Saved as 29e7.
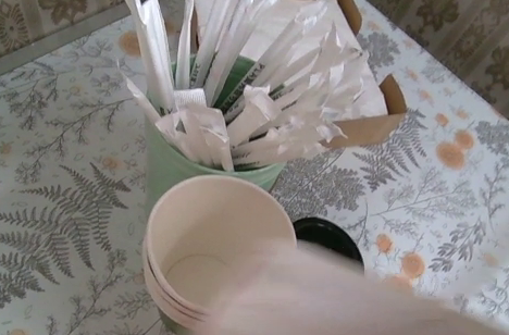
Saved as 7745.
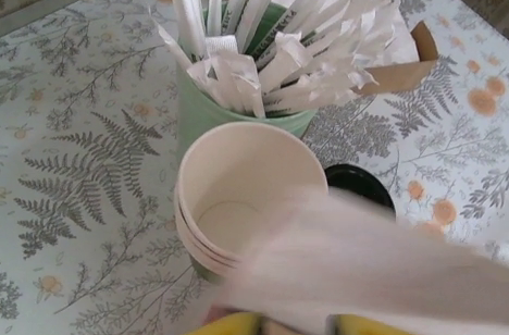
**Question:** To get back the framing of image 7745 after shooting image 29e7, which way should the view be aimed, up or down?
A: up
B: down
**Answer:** B

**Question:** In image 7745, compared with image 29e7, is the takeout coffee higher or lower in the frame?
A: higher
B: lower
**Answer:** A

